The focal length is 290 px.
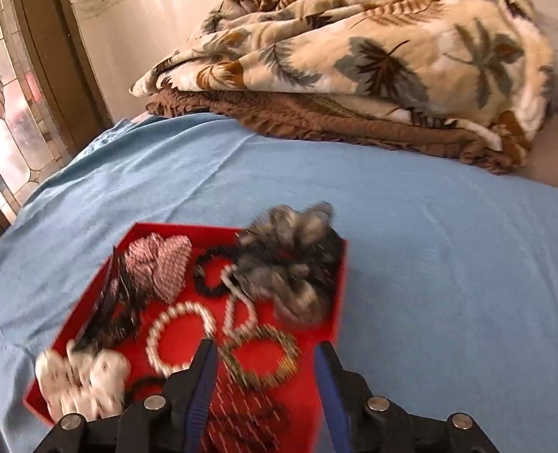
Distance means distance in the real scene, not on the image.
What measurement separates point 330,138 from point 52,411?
54.8 cm

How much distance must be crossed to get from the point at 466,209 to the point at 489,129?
21.7 cm

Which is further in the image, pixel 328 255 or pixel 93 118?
pixel 93 118

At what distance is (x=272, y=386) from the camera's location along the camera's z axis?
0.604 ft

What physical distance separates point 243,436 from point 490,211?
1.298 feet

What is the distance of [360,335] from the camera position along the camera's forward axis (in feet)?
0.725

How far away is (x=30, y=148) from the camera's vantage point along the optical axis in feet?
2.405

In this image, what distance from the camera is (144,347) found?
0.722ft

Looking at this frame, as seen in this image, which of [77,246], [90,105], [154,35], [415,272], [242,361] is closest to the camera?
[242,361]

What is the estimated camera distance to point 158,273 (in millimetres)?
254

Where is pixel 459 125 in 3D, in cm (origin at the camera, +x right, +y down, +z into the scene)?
(30.5, -18.4, 40.4)

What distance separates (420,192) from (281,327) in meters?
0.272

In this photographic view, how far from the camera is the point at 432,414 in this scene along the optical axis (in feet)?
0.524

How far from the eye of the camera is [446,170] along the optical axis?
1.336ft

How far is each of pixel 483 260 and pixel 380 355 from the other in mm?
174

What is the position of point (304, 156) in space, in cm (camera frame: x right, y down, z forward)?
(4.2, -11.4, 46.1)

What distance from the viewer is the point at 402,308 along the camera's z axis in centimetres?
23.6

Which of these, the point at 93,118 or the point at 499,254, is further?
the point at 93,118

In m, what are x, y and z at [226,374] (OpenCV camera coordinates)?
(-0.035, 0.099, 0.175)

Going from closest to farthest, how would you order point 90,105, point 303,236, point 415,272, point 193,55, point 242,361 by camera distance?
1. point 242,361
2. point 303,236
3. point 415,272
4. point 193,55
5. point 90,105

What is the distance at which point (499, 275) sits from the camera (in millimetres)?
245

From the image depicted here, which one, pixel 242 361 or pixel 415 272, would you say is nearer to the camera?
pixel 242 361

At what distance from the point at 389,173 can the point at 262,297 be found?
0.950 ft
